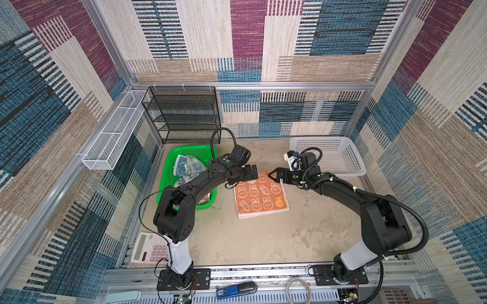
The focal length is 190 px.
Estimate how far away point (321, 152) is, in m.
0.755
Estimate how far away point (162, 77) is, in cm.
93.6
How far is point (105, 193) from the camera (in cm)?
78.2
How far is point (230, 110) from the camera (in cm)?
111.0
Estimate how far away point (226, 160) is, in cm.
67.6
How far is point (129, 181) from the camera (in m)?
0.931
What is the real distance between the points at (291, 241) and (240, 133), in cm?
69.6
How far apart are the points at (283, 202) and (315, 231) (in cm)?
18.8
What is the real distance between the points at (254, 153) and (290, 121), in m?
0.298
